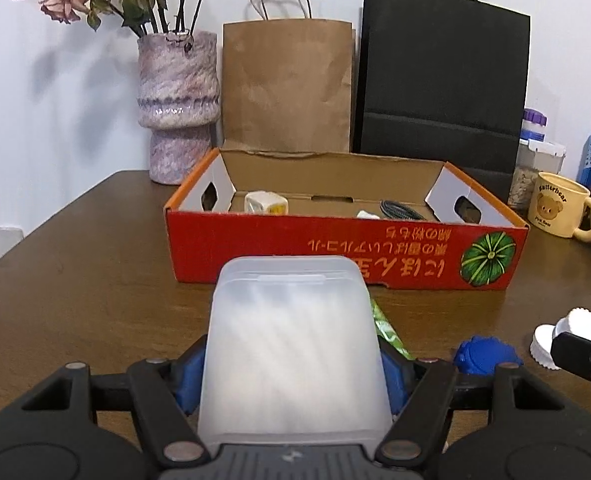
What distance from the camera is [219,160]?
480mm

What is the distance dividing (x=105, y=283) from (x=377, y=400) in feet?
0.97

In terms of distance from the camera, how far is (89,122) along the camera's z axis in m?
0.64

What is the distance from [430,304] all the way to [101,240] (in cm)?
35.9

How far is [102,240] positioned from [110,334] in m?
0.17

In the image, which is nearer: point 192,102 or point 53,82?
point 192,102

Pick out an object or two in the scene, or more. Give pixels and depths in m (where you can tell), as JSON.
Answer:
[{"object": "dark cable", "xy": [401, 209]}, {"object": "brown bag", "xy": [289, 84], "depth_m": 0.533}, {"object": "vase", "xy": [177, 103], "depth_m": 0.496}, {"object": "blue cap", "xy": [487, 357], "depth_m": 0.224}, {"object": "red cardboard box", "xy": [345, 252]}, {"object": "black bag", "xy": [442, 84], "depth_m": 0.473}]

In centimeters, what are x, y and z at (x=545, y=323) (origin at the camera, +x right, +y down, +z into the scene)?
(23.4, 7.6, 28.3)

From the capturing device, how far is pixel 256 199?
40.2cm

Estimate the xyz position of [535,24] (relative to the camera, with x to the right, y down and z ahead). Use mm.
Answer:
(445, -405, 497)

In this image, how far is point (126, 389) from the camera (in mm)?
86

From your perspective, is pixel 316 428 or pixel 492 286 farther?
pixel 492 286

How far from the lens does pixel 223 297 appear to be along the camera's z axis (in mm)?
132

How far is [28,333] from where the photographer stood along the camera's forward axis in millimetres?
244

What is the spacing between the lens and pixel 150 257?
0.36 m

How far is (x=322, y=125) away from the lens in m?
0.55

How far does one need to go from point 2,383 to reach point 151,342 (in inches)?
4.93

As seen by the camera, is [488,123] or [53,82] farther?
[53,82]
